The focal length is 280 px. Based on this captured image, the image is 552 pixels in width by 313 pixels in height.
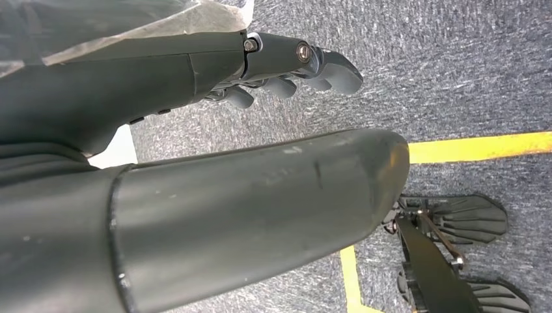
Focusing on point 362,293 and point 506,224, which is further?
point 362,293

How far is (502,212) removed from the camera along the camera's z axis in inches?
19.23

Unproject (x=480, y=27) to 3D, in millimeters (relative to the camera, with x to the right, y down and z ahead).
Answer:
(339, -210, 461)

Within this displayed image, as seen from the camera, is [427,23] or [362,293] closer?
[427,23]

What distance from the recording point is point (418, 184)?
0.578m

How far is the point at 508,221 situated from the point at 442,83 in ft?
0.892

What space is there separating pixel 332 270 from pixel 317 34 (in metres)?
0.618

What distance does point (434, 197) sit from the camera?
21.84 inches

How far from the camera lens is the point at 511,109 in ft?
1.507

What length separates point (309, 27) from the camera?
2.174 feet

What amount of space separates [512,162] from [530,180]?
0.038 metres

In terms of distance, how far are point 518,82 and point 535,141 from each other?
0.100 meters

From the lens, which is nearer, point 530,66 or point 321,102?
point 530,66

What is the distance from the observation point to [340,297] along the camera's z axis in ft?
2.577

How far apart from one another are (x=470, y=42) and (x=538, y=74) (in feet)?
0.359

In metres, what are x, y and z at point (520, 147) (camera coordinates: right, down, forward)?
(0.406, -0.011, 0.463)

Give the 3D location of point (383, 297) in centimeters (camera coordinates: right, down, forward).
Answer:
(26.7, 35.7, 69.9)

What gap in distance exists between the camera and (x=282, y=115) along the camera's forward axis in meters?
0.777

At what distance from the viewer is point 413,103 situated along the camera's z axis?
553mm

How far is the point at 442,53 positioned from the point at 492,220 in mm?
312

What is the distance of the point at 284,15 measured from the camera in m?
0.702
